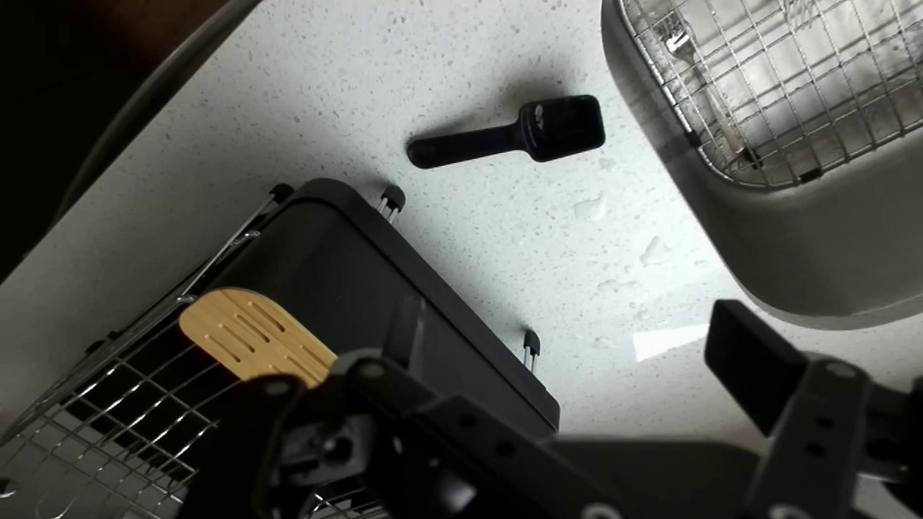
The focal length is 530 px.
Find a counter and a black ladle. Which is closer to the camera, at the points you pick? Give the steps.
Counter: pixel (505, 238), depth ≈ 45.1 cm
Black ladle: pixel (506, 138), depth ≈ 38.2 cm
Compare the depths: 38.2 < 45.1
Closer to the camera: black ladle
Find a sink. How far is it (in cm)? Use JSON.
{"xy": [815, 251], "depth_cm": 56.1}
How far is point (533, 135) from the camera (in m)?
0.363
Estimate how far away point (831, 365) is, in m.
0.117
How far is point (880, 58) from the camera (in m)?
0.541
